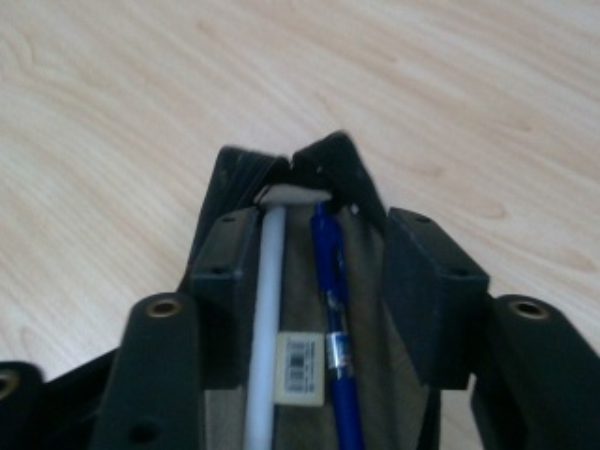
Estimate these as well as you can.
### What is the camera-relative position of the small barcode label, in inches, with the axes x right, y down, z forward?
(0.4, 2.6, 7.5)

